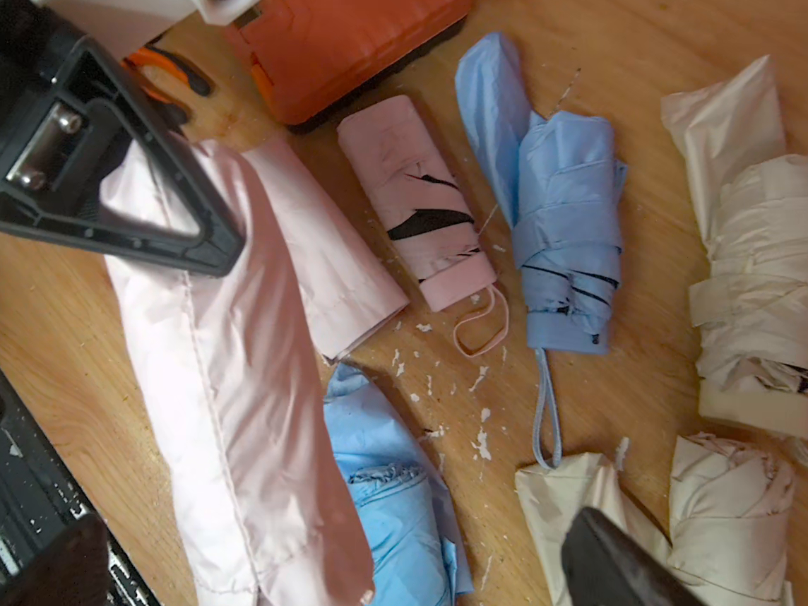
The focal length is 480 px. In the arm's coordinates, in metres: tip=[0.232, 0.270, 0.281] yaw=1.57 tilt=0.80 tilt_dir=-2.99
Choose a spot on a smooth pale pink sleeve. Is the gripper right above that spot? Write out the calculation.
Smooth pale pink sleeve: pixel (236, 380)
Going straight down, the gripper lands at: (394, 468)
Gap right in the picture ≈ -0.044 m
Gap up in the picture ≈ 0.034 m
Picture right, in the arm's axes = (cos(yaw), sin(yaw)) = (cos(1.57), sin(1.57)) = (0.001, 1.000)
Picture up, in the arm's axes = (-sin(yaw), cos(yaw)) = (-1.000, 0.001)
Move = gap right × picture right + gap up × picture up = -0.044 × (0.001, 1.000) + 0.034 × (-1.000, 0.001) = (-0.034, -0.044) m
New position = tip + move = (0.232, 0.270) + (-0.034, -0.044) = (0.198, 0.226) m
Distance to move = √((-0.034)² + (-0.044)²) = 0.056 m
Lined up (within 0.02 m)? 0.056 ≥ 0.02, so no
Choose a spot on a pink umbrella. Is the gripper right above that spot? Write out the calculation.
Pink umbrella: pixel (410, 203)
Going straight down, the gripper lands at: (394, 468)
Gap right in the picture ≈ 0.015 m
Gap up in the picture ≈ 0.173 m
Picture right, in the arm's axes = (cos(yaw), sin(yaw)) = (cos(1.57), sin(1.57)) = (0.001, 1.000)
Picture up, in the arm's axes = (-sin(yaw), cos(yaw)) = (-1.000, 0.001)
Move = gap right × picture right + gap up × picture up = 0.015 × (0.001, 1.000) + 0.173 × (-1.000, 0.001) = (-0.173, 0.015) m
New position = tip + move = (0.232, 0.270) + (-0.173, 0.015) = (0.059, 0.285) m
Distance to move = √((-0.173)² + 0.015²) = 0.174 m
Lined up (within 0.02 m)? 0.174 ≥ 0.02, so no
